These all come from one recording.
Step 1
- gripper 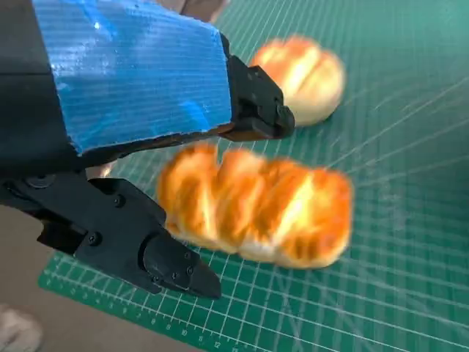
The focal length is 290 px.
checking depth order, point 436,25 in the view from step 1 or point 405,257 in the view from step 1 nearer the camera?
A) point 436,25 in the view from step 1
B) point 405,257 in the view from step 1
B) point 405,257 in the view from step 1
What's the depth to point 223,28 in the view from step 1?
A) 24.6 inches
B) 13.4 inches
B) 13.4 inches
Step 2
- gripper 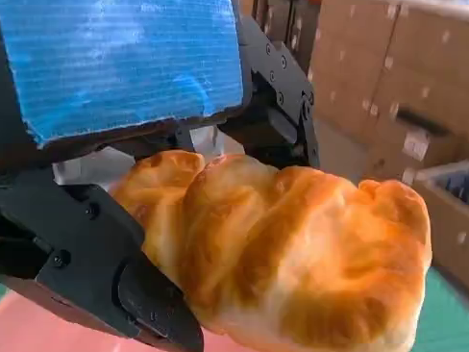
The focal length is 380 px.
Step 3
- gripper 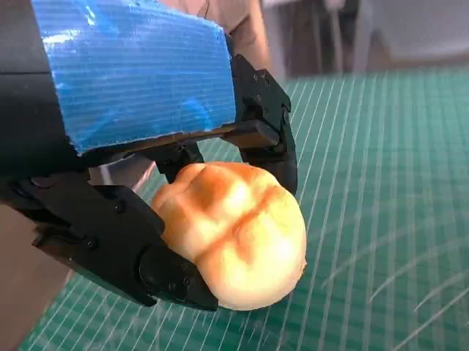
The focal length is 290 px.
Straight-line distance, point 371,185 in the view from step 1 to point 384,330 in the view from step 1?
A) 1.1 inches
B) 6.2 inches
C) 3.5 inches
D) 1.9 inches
C) 3.5 inches
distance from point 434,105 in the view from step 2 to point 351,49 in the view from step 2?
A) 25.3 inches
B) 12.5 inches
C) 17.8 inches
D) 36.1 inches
A) 25.3 inches
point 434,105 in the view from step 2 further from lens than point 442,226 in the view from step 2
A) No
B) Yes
B) Yes
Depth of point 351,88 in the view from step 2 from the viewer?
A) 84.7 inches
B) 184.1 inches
A) 84.7 inches
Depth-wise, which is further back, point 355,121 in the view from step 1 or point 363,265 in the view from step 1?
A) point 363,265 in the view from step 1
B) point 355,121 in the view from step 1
B) point 355,121 in the view from step 1
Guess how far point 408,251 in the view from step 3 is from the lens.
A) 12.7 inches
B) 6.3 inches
B) 6.3 inches
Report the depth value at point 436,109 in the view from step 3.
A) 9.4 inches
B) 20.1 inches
A) 9.4 inches
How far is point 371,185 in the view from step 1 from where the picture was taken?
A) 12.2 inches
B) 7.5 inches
B) 7.5 inches
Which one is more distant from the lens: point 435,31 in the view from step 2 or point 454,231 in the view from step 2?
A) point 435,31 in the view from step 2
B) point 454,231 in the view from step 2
A) point 435,31 in the view from step 2
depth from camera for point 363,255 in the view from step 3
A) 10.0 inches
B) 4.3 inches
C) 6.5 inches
C) 6.5 inches
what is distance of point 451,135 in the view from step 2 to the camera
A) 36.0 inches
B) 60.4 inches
B) 60.4 inches
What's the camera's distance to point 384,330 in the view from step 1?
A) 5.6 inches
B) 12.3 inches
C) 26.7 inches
A) 5.6 inches
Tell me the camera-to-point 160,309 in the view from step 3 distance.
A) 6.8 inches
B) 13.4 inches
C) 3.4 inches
A) 6.8 inches
